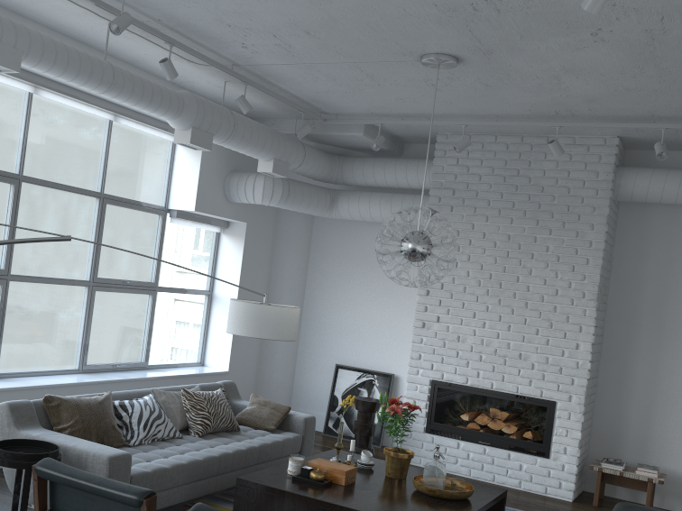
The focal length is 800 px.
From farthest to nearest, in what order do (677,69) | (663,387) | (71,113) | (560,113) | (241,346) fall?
(71,113) > (241,346) > (663,387) > (560,113) > (677,69)

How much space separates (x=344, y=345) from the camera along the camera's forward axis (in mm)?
8749

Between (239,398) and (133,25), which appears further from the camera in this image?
(239,398)

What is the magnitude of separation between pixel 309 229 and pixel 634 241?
11.1ft

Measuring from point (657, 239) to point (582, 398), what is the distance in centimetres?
166

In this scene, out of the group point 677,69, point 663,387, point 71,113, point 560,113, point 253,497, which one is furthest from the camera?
point 71,113

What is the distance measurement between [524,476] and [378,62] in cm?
393

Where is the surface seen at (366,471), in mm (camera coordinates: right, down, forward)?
(172, 1460, 5373)

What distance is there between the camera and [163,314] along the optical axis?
41726mm

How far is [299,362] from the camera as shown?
8.96m

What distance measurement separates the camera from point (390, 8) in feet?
15.1

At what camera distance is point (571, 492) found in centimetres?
706

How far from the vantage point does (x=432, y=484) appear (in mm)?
5050

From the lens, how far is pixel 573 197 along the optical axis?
727cm

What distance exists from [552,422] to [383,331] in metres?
2.10

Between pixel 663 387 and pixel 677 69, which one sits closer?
pixel 677 69

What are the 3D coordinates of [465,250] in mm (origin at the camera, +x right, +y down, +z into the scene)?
(1176, -40, 7644)

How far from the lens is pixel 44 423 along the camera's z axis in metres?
4.88

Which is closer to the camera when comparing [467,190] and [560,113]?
[560,113]

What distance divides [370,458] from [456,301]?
2530 mm

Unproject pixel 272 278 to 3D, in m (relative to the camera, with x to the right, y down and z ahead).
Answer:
(-0.76, 0.25, 8.87)

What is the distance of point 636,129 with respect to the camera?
22.4 feet

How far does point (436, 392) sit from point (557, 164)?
2.38 meters
